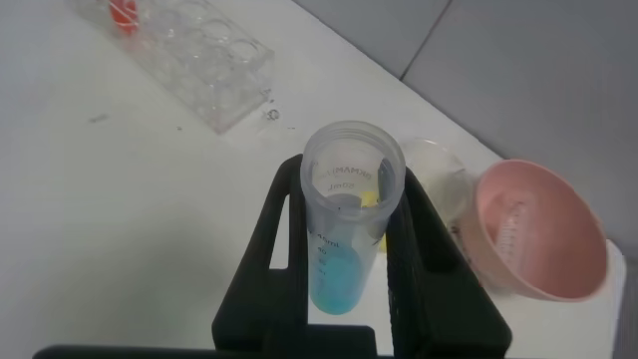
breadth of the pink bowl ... 0.149 m.
